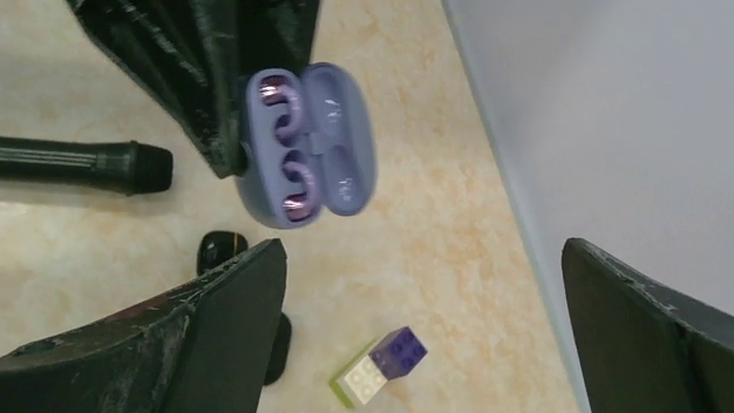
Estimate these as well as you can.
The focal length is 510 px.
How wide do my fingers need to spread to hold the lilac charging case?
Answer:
5 centimeters wide.
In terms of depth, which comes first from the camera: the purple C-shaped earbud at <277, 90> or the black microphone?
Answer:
The purple C-shaped earbud is closer.
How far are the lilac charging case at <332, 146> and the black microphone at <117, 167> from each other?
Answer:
Close to 32 centimeters.
